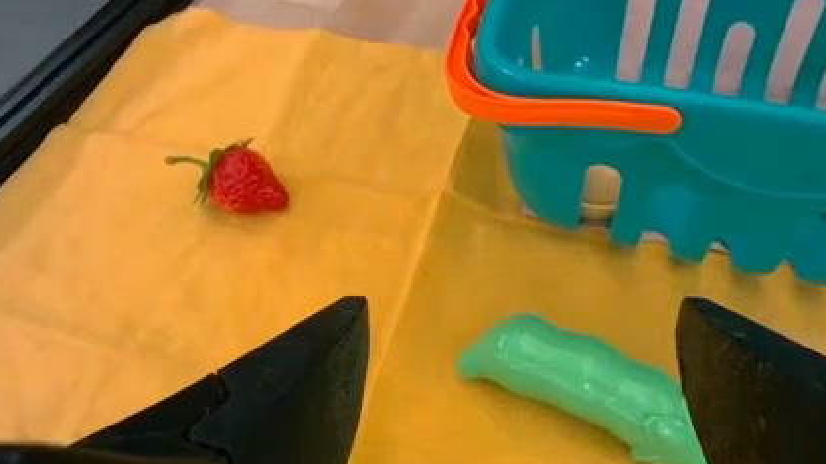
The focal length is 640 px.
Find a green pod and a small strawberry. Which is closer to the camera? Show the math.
Green pod: pixel (581, 391), depth ≈ 21.4 cm
Small strawberry: pixel (238, 178), depth ≈ 28.2 cm
Compare the depths: 21.4 < 28.2
Answer: green pod
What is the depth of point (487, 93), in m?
0.207
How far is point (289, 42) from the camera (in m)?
0.377
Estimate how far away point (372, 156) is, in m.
0.315
